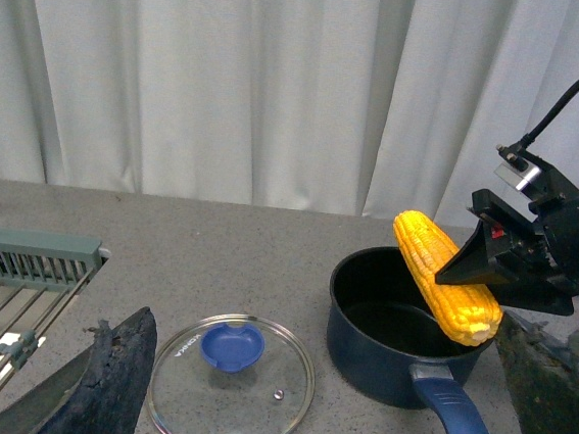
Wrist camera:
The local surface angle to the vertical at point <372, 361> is 4°.
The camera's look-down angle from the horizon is 29°.
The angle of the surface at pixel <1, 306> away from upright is 87°.
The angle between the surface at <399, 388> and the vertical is 7°.
